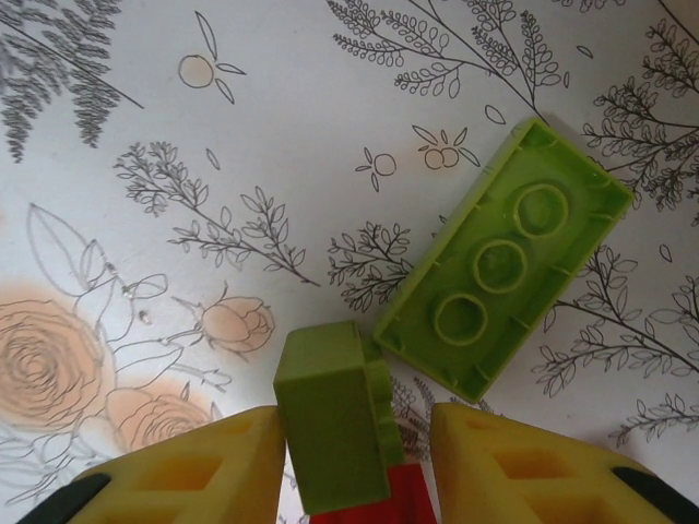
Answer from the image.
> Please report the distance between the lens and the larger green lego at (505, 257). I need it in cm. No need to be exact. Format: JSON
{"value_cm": 10}
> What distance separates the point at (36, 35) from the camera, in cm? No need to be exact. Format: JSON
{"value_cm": 10}
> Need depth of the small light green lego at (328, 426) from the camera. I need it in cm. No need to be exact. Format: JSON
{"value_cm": 9}
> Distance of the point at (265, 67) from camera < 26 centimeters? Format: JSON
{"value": true}
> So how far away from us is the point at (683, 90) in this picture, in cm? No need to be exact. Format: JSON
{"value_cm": 11}
